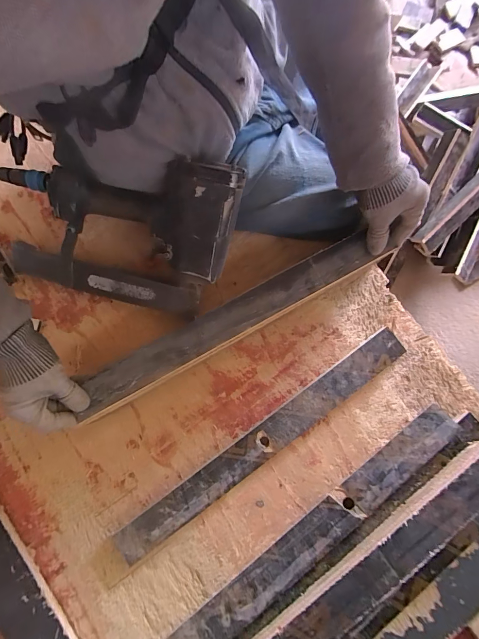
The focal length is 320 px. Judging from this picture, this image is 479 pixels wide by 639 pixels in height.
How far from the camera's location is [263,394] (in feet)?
1.63

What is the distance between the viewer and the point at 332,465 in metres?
0.48

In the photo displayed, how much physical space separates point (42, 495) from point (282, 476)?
356mm

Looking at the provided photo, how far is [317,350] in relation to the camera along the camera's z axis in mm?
512

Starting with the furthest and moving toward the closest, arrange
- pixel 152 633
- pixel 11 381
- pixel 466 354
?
pixel 466 354 → pixel 152 633 → pixel 11 381

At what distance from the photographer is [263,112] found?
45.7 centimetres

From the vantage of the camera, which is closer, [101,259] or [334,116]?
[334,116]

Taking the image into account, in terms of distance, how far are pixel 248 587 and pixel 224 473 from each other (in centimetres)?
14.7

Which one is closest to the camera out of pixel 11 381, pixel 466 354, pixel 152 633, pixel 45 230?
pixel 11 381

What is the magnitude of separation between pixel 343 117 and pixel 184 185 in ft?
0.64

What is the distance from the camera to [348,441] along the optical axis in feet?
1.60

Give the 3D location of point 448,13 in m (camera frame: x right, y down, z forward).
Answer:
(0.808, -1.185, 1.273)

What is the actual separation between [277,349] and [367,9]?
15.70 inches

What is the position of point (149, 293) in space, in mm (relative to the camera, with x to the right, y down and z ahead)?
(-133, -38, 470)

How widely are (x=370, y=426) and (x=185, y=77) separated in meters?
0.52

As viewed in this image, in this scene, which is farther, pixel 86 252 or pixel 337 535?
pixel 86 252

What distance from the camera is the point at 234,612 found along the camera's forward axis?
0.42 m

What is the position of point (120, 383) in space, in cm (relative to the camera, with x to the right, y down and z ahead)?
(-16.3, 8.8, 43.2)

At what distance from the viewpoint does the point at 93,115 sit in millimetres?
335

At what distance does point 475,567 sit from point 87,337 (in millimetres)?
652

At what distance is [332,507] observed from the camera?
45.0cm

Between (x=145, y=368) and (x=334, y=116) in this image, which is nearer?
(x=334, y=116)

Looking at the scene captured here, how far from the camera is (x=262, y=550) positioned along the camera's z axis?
0.46 meters
